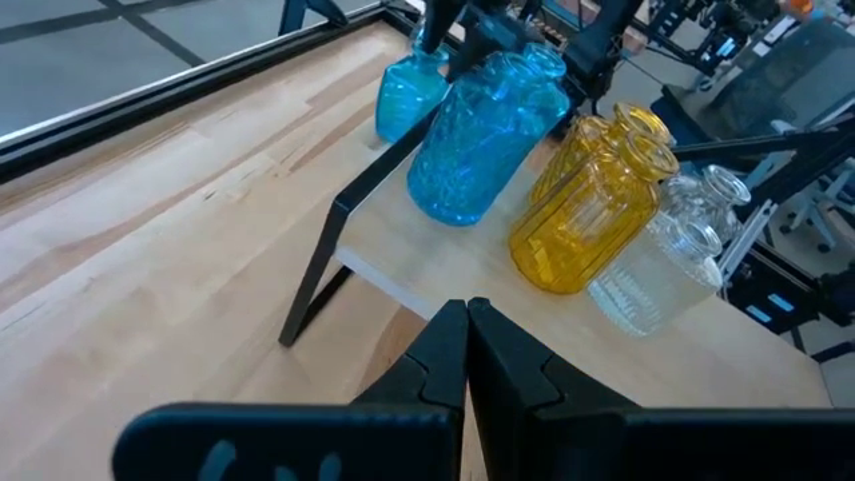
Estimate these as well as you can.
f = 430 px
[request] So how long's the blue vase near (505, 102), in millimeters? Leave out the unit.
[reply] 134
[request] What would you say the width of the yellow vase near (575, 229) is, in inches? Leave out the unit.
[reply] 2.2
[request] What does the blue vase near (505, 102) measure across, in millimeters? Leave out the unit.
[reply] 63
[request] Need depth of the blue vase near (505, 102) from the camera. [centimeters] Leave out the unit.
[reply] 25.6
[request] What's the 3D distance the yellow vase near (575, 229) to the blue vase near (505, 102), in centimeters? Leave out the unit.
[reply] 8.8
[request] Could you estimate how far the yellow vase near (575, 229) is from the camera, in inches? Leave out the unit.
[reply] 10.6
